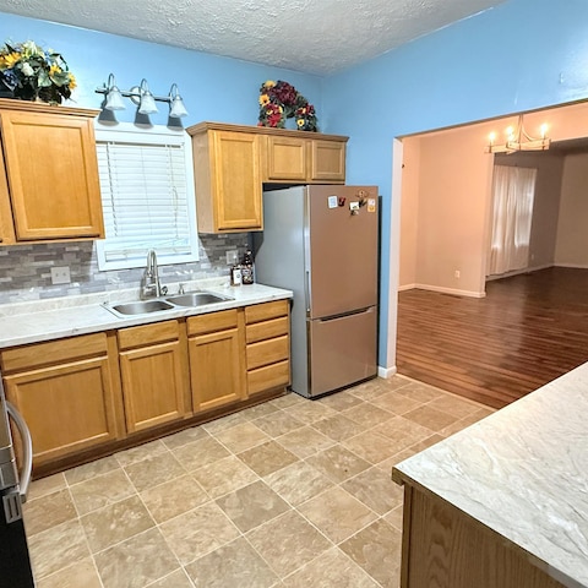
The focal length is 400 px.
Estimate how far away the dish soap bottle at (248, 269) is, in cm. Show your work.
Endpoints: (247, 248), (250, 284)
True size ≈ 32.3 cm
Apparent size = sqrt((250 - 247)^2 + (284 - 248)^2) = 36 px
Distance from the camera = focal length * true size / apparent size = 400 * 32.3 / 36 = 358.9 cm
